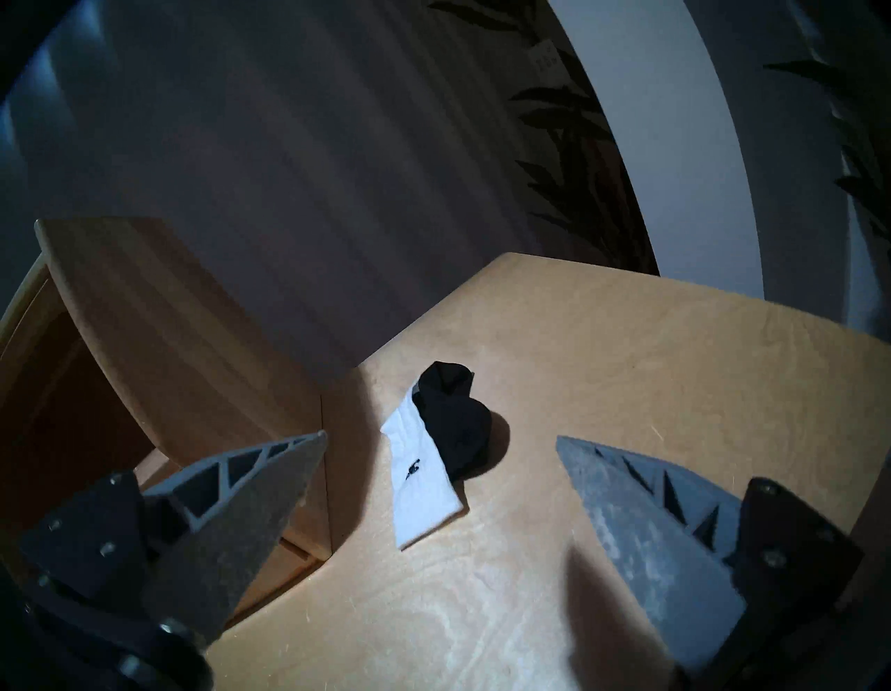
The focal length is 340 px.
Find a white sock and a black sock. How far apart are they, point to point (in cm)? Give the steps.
White sock: pixel (424, 486), depth ≈ 28.7 cm
Black sock: pixel (454, 424), depth ≈ 30.5 cm
Difference in the image plane ≈ 5.7 cm
Depth difference = 30.5 - 28.7 = 1.8 cm
Straight-line distance = sqrt(difference in the image plane^2 + depth difference^2) = sqrt(5.7^2 + 1.8^2) = 6.0 cm
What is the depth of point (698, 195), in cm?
46.0
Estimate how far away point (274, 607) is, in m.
0.281
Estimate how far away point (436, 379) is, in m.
0.372
